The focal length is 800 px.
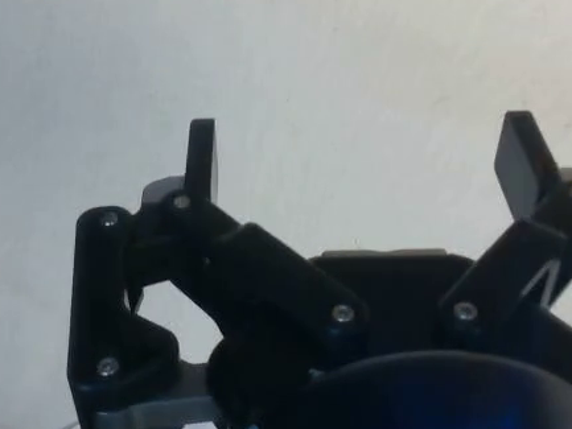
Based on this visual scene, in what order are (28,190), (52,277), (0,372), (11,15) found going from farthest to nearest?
(0,372), (52,277), (28,190), (11,15)

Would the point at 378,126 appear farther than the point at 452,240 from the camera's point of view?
No

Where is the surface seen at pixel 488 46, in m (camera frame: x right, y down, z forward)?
(0.116, -0.096, 0.479)

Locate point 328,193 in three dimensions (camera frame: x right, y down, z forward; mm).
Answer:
(29, -14, 556)

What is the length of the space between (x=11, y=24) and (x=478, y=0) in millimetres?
268

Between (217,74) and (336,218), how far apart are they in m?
0.141

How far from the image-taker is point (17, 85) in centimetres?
50.1

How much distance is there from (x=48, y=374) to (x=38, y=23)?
35.1 centimetres

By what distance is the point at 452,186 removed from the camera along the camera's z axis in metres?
0.550

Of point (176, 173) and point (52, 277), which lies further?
point (52, 277)

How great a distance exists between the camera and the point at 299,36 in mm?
475

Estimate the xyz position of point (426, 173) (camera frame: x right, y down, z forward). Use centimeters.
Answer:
(9.3, -2.7, 54.2)

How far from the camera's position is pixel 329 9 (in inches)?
18.24

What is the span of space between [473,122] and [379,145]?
5.9 centimetres

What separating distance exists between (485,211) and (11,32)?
330 mm

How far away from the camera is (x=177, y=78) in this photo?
495 millimetres

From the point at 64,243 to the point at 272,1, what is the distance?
251 mm

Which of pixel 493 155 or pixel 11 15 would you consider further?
pixel 493 155

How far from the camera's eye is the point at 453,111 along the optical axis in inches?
20.03

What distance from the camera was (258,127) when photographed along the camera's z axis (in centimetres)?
51.9

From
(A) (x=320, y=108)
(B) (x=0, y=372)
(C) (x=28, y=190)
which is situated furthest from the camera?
(B) (x=0, y=372)

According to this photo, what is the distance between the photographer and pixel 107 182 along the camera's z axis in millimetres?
553

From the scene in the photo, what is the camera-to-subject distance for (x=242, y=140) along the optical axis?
52.6 cm
